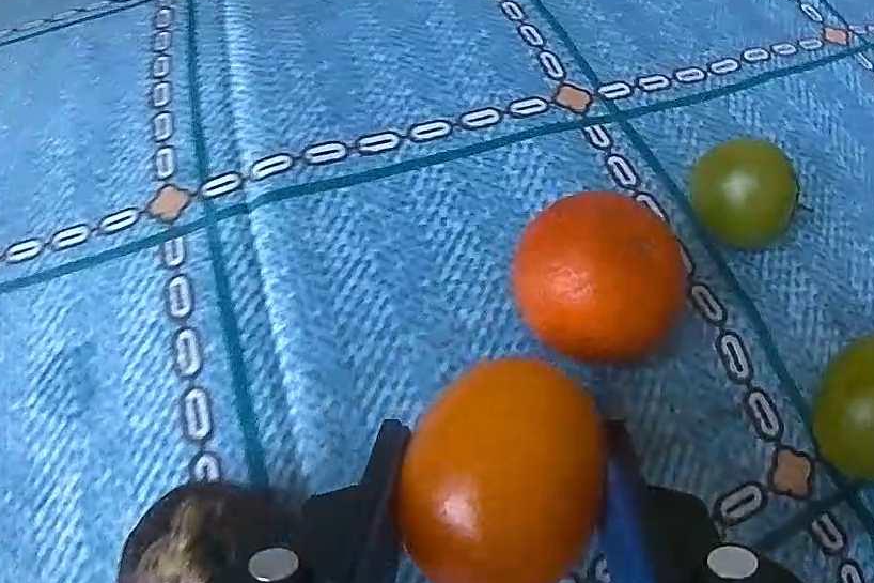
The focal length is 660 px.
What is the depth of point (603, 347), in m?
0.131
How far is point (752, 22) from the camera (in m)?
0.234
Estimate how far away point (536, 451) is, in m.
0.096
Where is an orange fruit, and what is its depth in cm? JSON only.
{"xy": [501, 480], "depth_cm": 9.3}
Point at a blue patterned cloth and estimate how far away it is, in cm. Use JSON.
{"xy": [174, 186], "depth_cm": 16.7}
